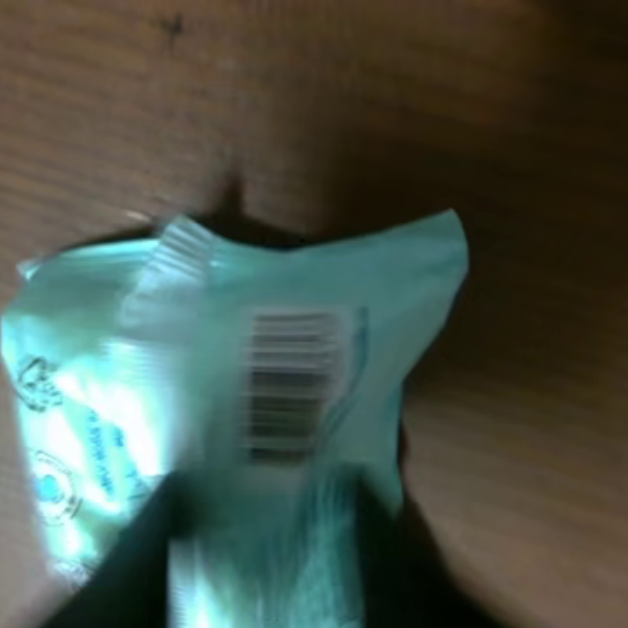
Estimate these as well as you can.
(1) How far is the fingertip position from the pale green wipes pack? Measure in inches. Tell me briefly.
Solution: Something like 1.1 inches.
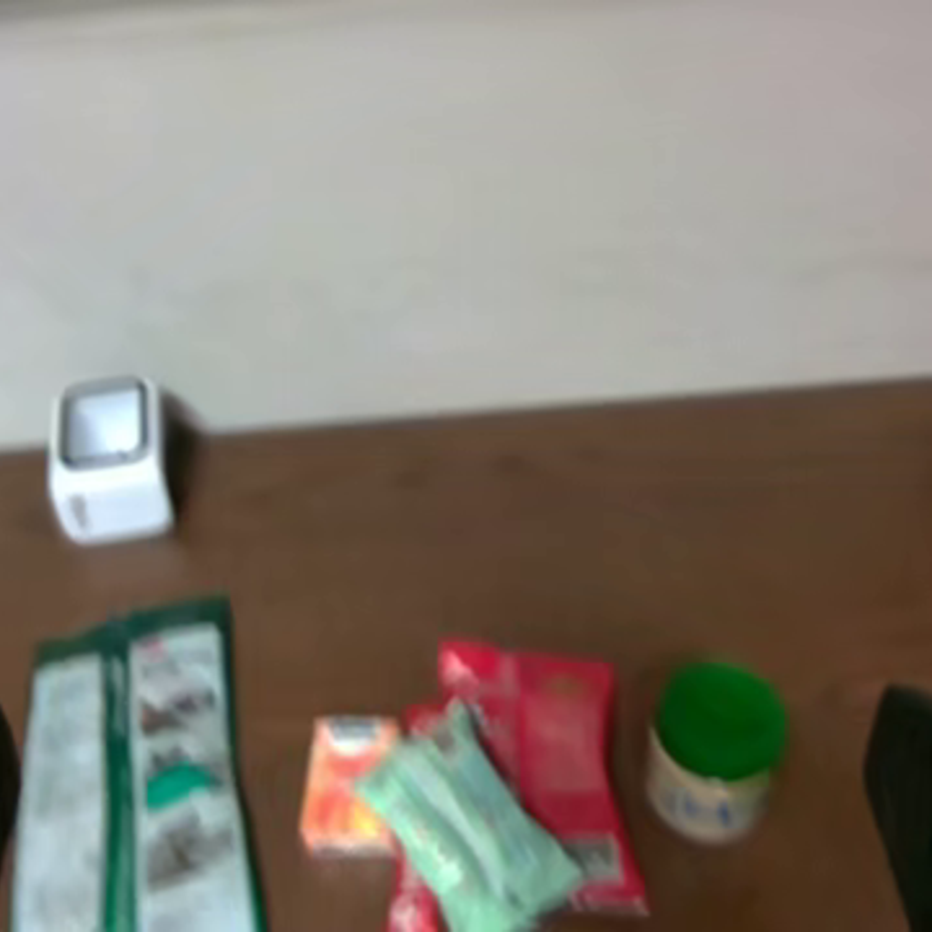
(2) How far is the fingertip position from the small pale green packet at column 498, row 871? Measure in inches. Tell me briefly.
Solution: Something like 14.6 inches.
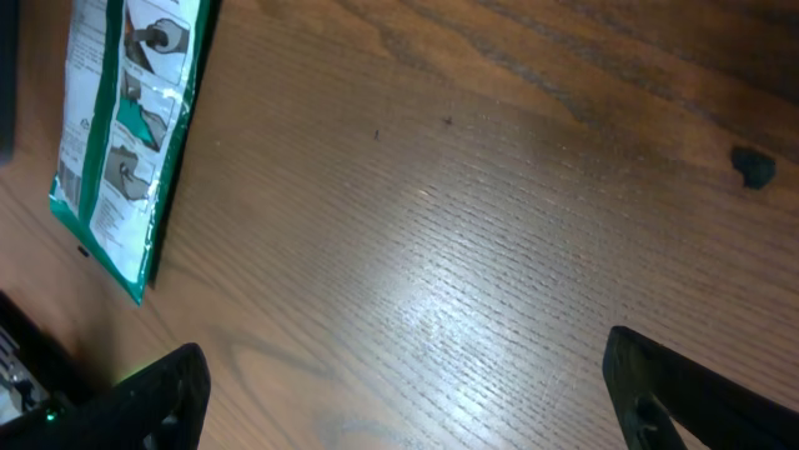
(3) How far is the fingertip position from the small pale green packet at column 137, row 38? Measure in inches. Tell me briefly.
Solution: Something like 10.7 inches.
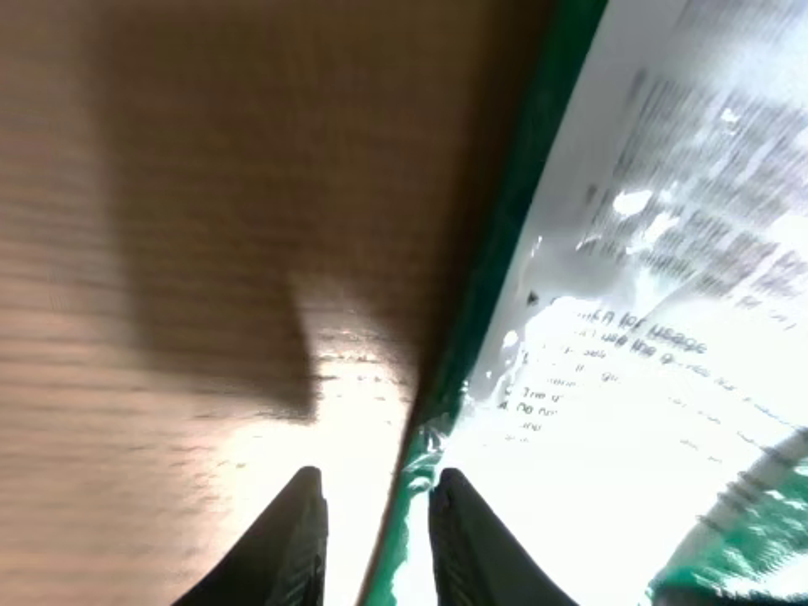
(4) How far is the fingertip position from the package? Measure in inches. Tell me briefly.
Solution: Something like 2.6 inches.
